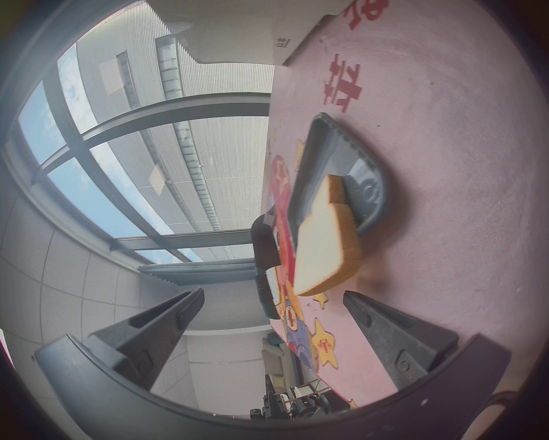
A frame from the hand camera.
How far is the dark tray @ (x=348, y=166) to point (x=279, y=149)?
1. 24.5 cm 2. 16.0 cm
1. 24.5 cm
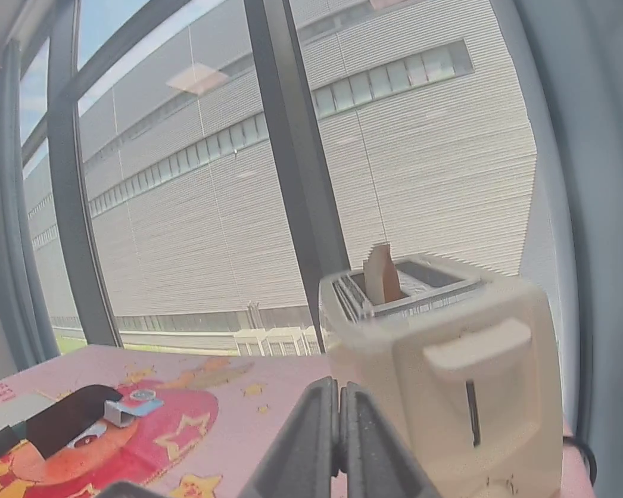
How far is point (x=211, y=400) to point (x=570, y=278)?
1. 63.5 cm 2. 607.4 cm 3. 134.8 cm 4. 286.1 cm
1. 63.5 cm
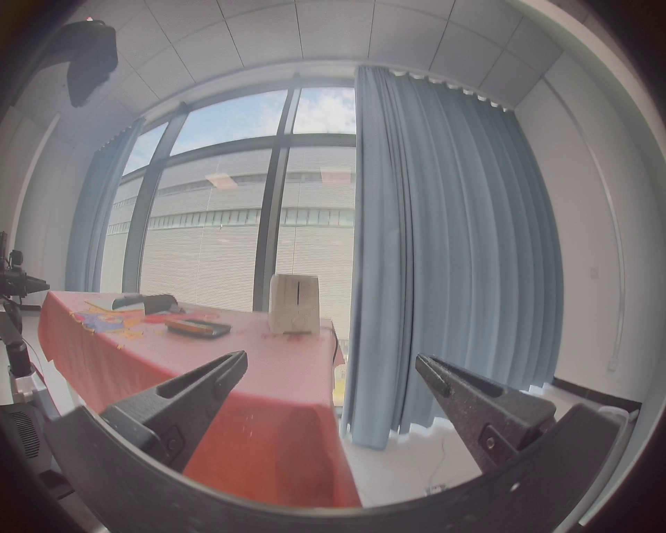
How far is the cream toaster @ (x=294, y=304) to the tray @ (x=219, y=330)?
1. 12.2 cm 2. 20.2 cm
2. 20.2 cm
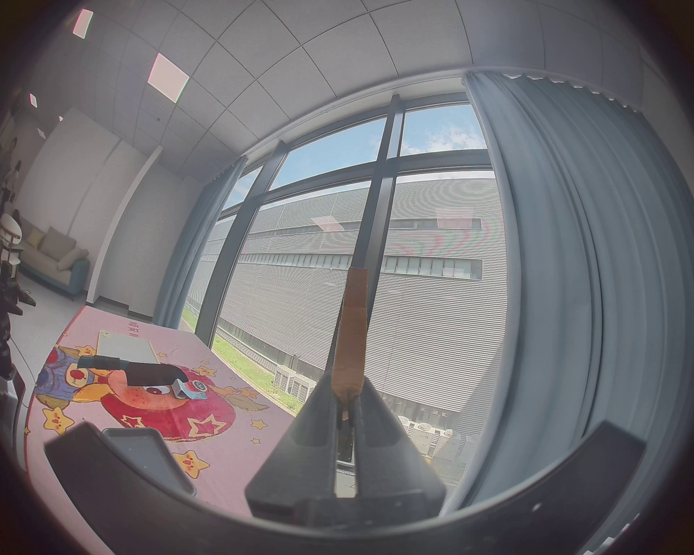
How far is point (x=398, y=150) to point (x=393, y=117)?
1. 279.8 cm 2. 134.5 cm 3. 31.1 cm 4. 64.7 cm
3. 31.1 cm
